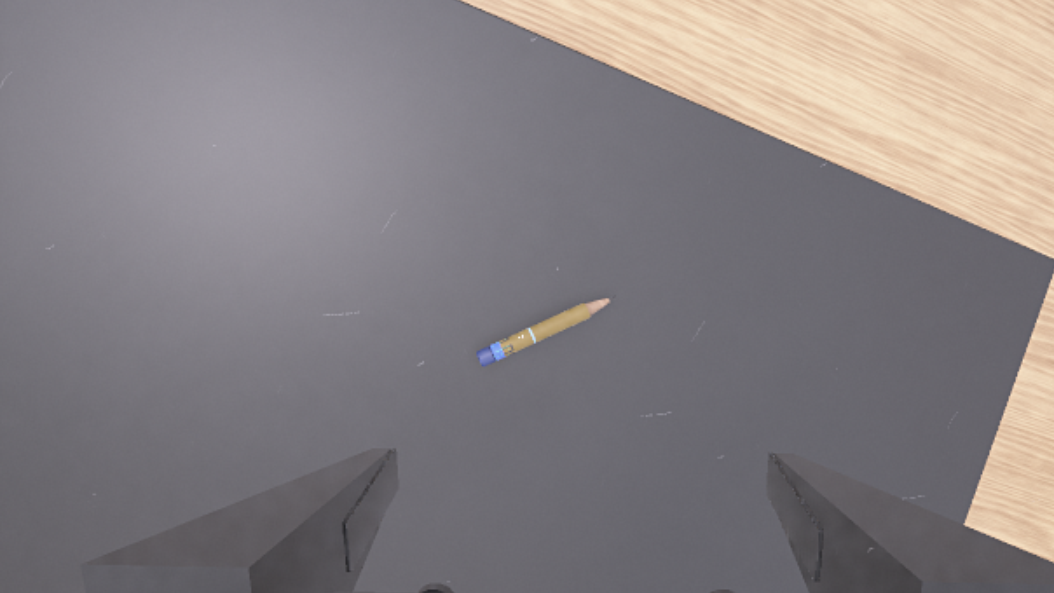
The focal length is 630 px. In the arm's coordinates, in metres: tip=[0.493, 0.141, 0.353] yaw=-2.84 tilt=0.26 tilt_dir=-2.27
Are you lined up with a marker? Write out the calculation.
Marker: pixel (540, 332)
Where the gripper would land: (486, 328)
Offset right in the picture: about 0.036 m
Offset up in the picture: about -0.002 m
Picture right, in the arm's axes = (cos(yaw), sin(yaw)) = (cos(-2.84), sin(-2.84)) = (-0.955, -0.297)
Picture up, in the arm's axes = (-sin(yaw), cos(yaw)) = (0.297, -0.955)
Move = offset right * picture right + offset up * picture up = 0.036 * (-0.955, -0.297) + (-0.002) * (0.297, -0.955) = (-0.035, -0.009) m
Target = tip + move = (0.493, 0.141) + (-0.035, -0.009) = (0.458, 0.132) m
Length of the move = sqrt((-0.035)^2 + (-0.009)^2) = 0.036 m
Lined up (within 0.02 m)? 0.036 >= 0.02, so no
